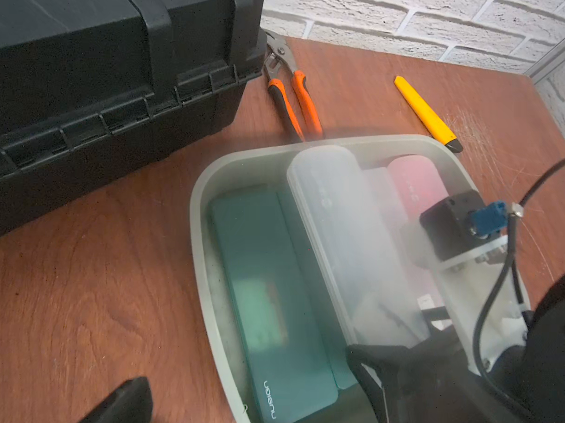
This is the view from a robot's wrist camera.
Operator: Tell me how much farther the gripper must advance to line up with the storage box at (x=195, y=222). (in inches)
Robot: 6.6 inches
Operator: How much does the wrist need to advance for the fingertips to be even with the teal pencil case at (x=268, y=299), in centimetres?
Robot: 16.2 centimetres
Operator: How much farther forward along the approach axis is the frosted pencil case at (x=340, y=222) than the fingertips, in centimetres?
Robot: 19.0 centimetres
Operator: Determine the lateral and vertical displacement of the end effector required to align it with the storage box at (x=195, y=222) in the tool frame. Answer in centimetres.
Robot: 8.6 centimetres left, then 3.9 centimetres down
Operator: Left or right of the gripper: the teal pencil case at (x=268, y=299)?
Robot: Left
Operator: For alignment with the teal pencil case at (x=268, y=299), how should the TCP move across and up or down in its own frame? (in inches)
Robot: 1.1 inches left, then 4.5 inches down
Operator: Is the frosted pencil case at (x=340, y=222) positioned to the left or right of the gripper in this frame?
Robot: Right
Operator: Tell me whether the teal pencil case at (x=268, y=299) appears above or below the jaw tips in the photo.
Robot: Above
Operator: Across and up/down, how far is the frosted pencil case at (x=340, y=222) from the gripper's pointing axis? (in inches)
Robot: 1.6 inches right, then 2.1 inches down
